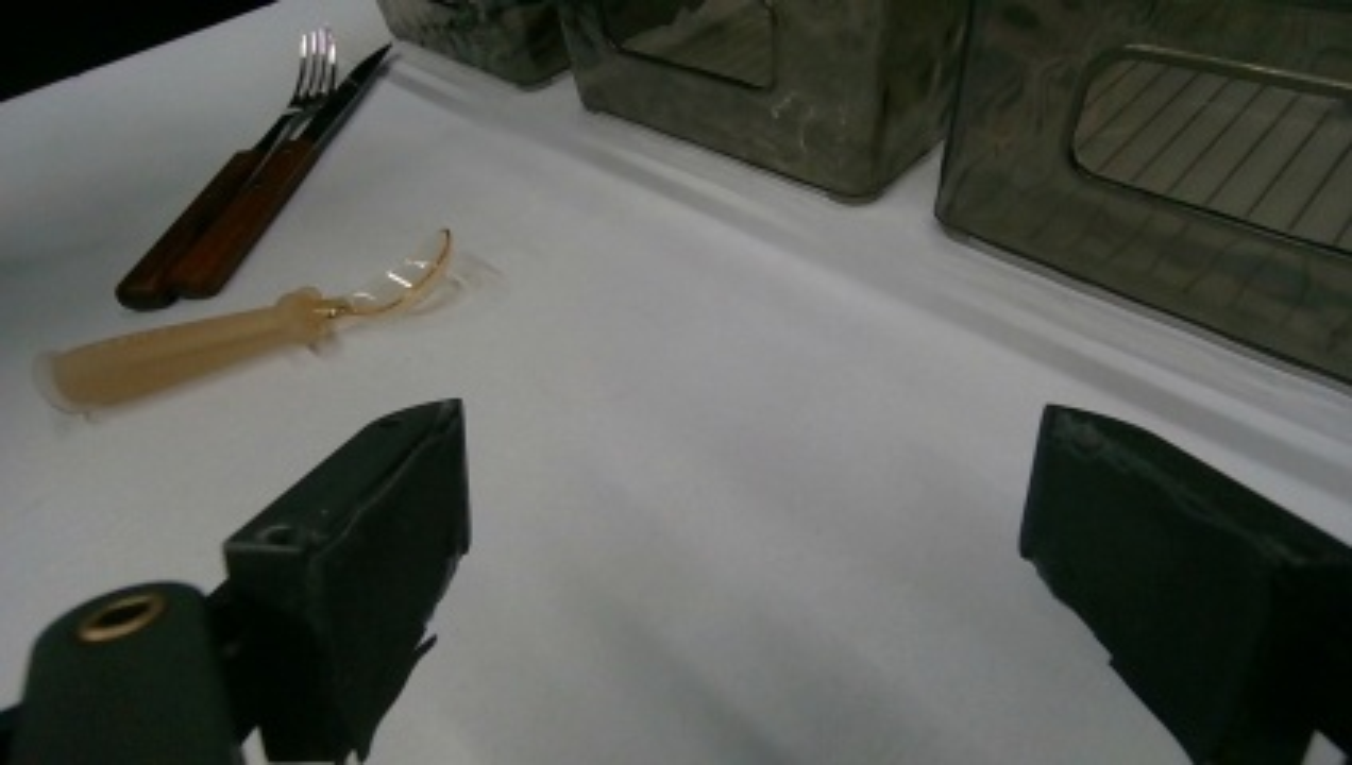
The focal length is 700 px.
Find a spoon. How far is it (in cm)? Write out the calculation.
Location: (116, 371)
Endpoints: (43, 392), (445, 266)
Size in the image = √((445 - 43)² + (392 - 266)²) = 421 px
True size ≈ 12.3 cm
Depth = focal length × true size / size in the image = 700 × 12.3 / 421 = 20.5 cm
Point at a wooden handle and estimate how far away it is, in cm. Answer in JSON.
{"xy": [205, 269], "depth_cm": 24.7}
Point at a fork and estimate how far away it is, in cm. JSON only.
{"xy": [141, 288], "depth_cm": 24.4}
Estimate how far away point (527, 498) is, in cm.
16.8
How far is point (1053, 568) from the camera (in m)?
0.088
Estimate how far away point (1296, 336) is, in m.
0.157
